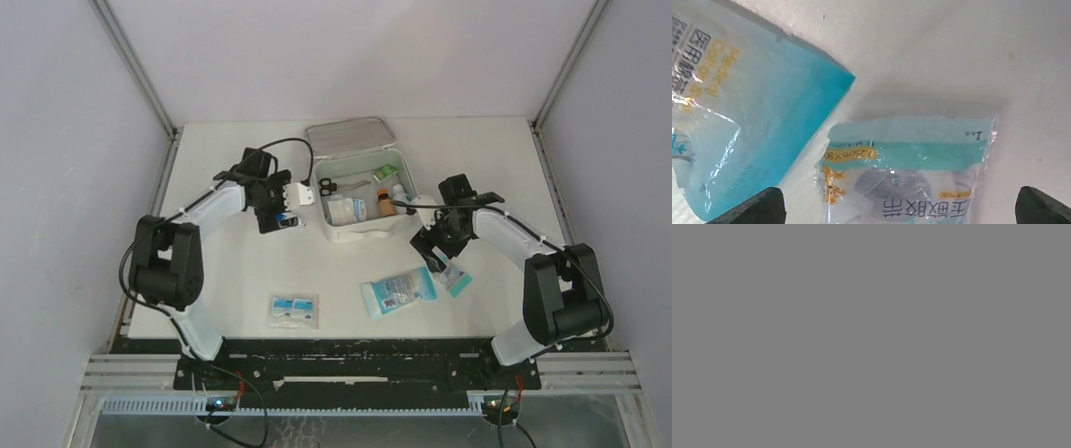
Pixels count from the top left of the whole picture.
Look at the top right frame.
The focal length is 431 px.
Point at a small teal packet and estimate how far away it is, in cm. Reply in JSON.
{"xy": [901, 196], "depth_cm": 17.4}
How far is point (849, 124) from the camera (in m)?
0.17
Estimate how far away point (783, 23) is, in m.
0.15
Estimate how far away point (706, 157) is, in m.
0.17
